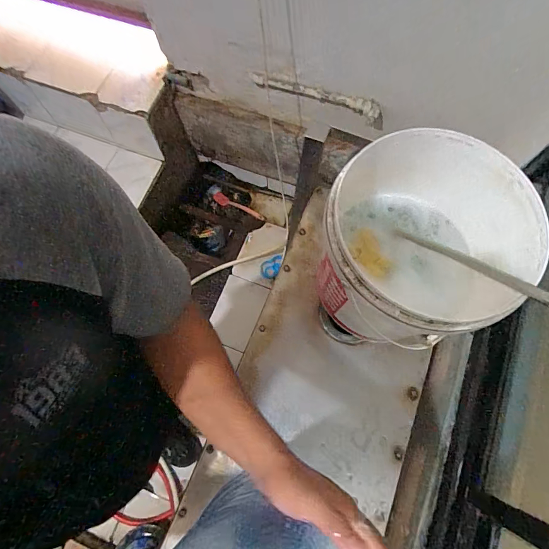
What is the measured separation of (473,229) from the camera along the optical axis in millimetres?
639

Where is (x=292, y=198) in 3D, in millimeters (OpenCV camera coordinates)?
(81, -342, 1580)

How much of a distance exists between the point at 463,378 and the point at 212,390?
585mm

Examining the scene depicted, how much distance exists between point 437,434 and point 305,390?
11.55 inches

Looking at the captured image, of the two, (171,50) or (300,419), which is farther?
(171,50)

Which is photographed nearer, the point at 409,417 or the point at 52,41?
the point at 409,417

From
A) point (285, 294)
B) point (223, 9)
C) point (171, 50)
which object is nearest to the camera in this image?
point (285, 294)

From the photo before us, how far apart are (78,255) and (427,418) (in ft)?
2.76

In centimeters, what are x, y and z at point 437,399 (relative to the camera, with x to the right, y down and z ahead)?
(35.4, 27.0, 76.2)

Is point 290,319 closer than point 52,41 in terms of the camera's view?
Yes

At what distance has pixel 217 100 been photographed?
1235 millimetres

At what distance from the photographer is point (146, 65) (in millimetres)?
1218

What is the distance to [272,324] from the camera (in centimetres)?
75.0

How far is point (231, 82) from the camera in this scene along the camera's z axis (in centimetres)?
115.1

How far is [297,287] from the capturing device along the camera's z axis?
774 mm

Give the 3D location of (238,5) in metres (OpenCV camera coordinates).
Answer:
(-0.090, -0.679, 0.888)

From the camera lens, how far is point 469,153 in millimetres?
550

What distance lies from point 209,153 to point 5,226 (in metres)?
0.91

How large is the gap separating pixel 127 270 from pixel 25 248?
8.05 inches

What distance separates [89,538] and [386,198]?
1.44 metres

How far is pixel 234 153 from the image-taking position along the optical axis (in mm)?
1445

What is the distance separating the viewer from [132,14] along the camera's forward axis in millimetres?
1086

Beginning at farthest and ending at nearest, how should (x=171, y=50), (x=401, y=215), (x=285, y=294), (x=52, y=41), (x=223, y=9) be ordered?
1. (x=52, y=41)
2. (x=171, y=50)
3. (x=223, y=9)
4. (x=285, y=294)
5. (x=401, y=215)
